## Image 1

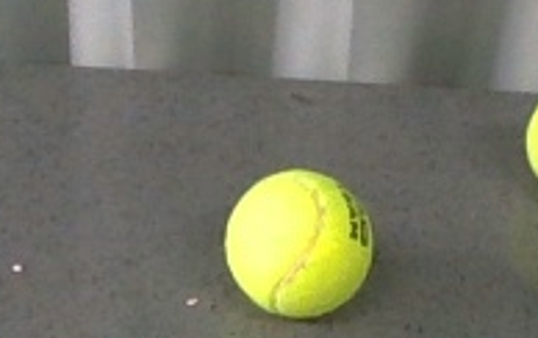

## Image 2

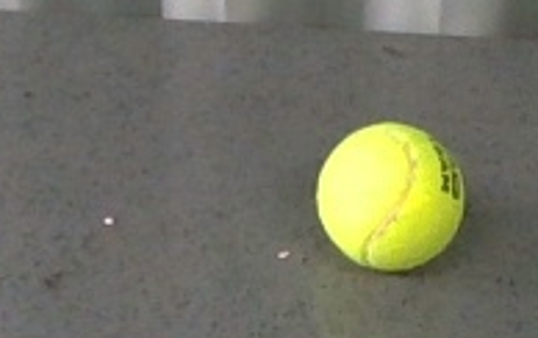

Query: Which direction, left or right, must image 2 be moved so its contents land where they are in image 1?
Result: Left.
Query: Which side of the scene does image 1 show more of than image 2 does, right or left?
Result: Right.
